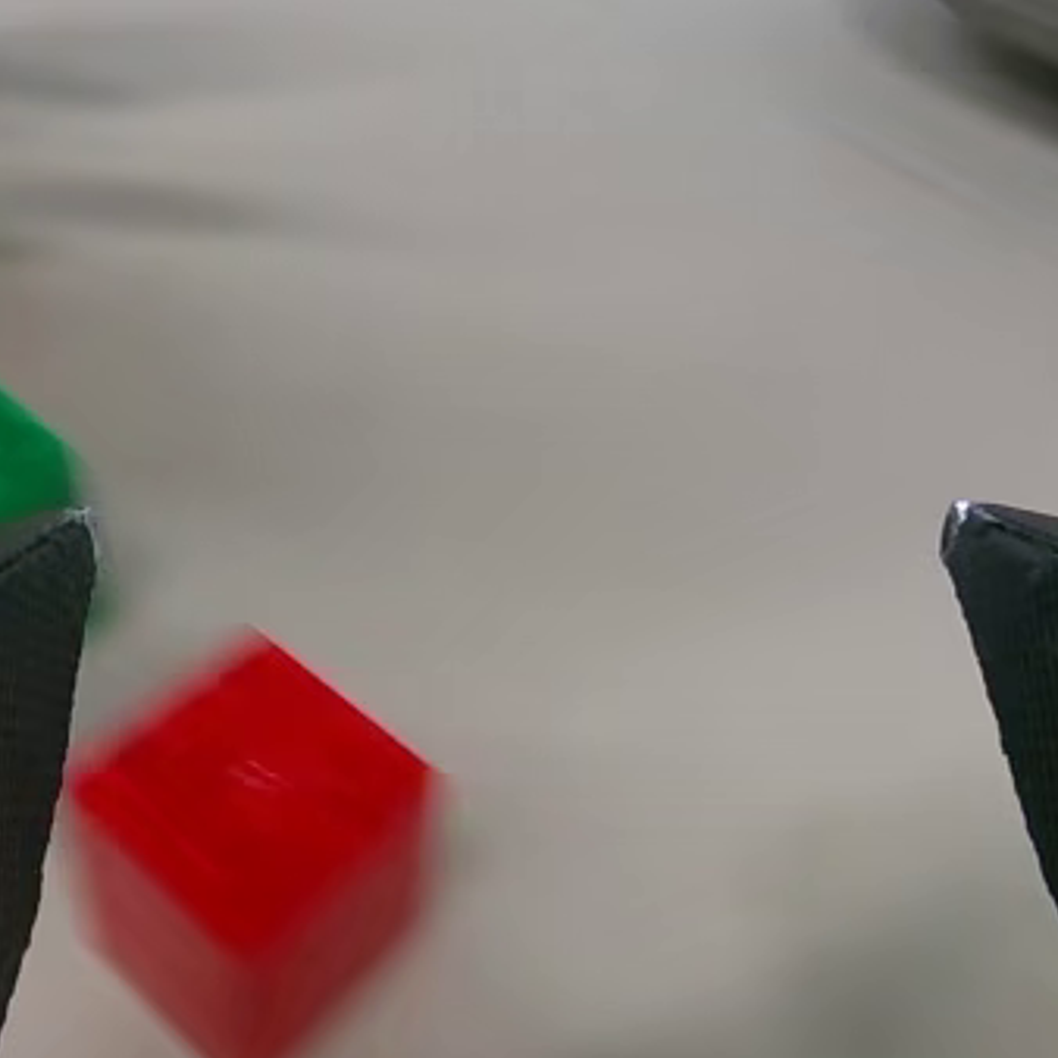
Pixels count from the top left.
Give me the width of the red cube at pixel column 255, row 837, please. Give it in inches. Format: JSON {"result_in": 1.7}
